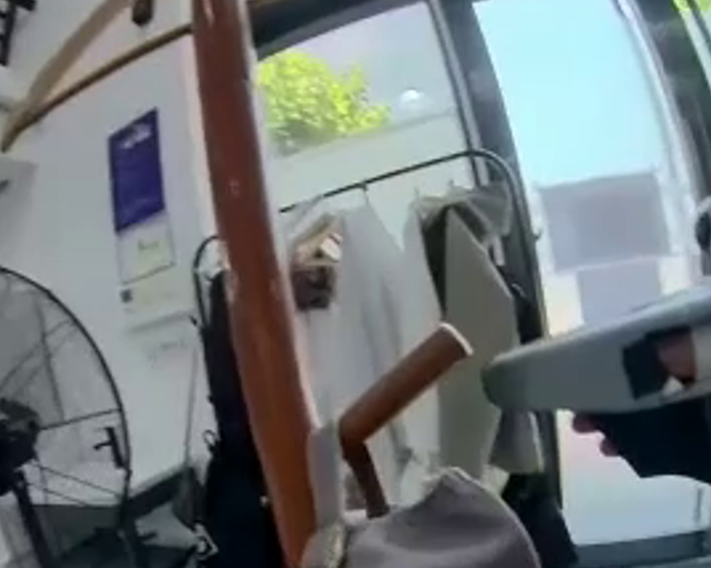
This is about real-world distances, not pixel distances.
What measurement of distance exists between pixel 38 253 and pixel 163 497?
4.546ft

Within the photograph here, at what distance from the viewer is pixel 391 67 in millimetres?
1587

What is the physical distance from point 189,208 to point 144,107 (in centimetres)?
53.9

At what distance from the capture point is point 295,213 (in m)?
1.245

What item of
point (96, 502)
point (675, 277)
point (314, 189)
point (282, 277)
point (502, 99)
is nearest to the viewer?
point (282, 277)

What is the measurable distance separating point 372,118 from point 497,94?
470mm

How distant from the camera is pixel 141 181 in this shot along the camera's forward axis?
1.500 metres

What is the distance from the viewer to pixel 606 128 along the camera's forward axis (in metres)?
1.333

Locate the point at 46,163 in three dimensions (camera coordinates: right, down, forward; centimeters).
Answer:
(-149.8, -67.8, 176.4)

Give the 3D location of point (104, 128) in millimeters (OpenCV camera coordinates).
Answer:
(-1058, -718, 1615)

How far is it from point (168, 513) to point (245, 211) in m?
1.589

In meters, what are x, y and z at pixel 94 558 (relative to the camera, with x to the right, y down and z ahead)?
(-0.954, 0.907, 1.044)

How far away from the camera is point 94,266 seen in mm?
1565

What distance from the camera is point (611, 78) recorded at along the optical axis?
4.414 ft

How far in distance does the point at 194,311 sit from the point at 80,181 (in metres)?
0.906

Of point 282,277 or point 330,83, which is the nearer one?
point 282,277

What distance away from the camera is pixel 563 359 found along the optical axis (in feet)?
0.470

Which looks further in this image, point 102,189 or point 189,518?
point 102,189

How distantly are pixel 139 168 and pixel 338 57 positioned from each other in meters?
0.908

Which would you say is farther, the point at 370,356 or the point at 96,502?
the point at 96,502

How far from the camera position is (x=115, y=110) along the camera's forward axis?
1605 millimetres

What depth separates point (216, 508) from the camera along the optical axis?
998mm

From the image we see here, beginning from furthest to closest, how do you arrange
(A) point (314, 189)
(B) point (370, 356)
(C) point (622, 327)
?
1. (A) point (314, 189)
2. (B) point (370, 356)
3. (C) point (622, 327)
